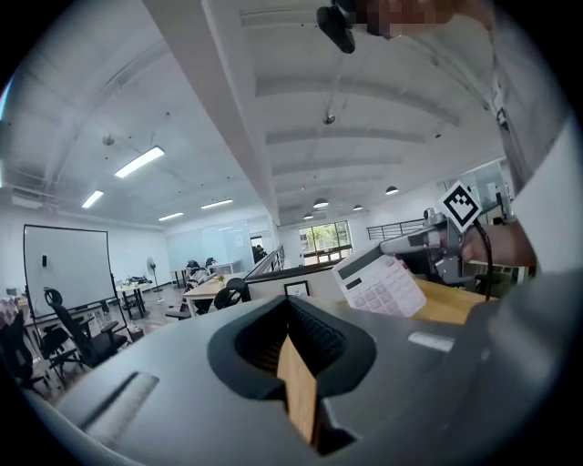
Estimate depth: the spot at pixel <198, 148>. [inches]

Around 110 inches.

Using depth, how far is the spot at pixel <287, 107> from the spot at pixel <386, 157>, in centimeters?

Around 487 centimeters.

